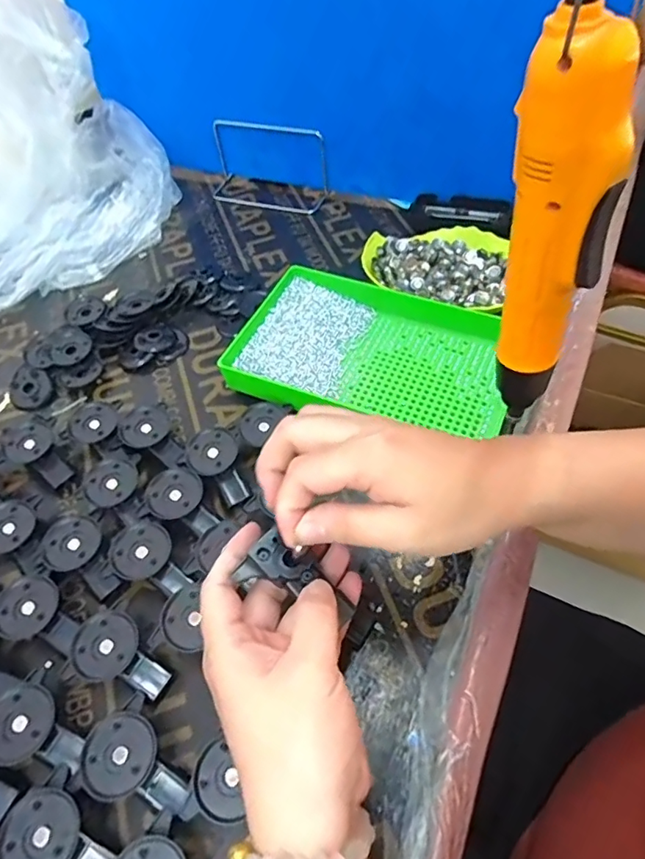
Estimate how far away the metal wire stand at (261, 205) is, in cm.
64.2
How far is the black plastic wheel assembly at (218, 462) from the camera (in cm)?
42.4
